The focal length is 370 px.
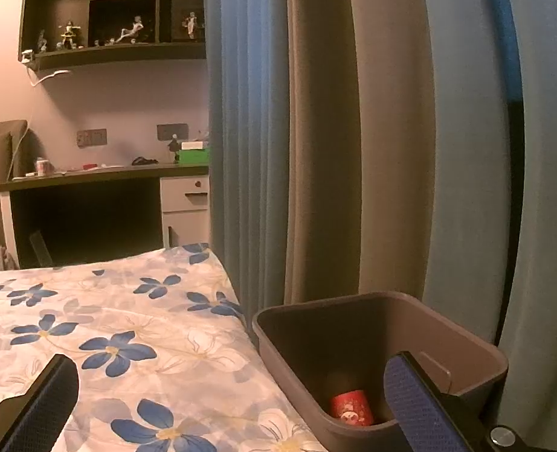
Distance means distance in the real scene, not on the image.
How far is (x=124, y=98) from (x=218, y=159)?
3.100 ft

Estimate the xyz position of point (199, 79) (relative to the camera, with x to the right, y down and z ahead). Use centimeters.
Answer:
(-43.3, -84.7, 200.1)

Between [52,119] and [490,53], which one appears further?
[52,119]

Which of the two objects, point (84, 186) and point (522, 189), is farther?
point (84, 186)

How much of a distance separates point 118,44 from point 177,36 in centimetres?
31.8

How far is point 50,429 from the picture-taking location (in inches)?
2.85

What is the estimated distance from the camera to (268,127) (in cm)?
71.9

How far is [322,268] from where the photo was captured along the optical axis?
2.003ft

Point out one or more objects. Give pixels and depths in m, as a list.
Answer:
- curtain [353, 103]: 0.549 m
- grey-brown plastic trash bin [377, 344]: 0.516 m
- small red can [350, 407]: 0.466 m
- grey bin [467, 341]: 0.386 m

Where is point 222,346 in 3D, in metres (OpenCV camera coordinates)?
(-0.066, 0.144, 0.428)

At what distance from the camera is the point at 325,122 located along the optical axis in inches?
22.10

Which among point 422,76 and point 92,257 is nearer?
point 422,76

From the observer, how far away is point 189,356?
1.333 ft

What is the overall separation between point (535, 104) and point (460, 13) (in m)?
0.150

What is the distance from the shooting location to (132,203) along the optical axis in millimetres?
1633

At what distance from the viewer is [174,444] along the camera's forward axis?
265 mm

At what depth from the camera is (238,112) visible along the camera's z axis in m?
1.028

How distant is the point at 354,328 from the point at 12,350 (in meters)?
0.462
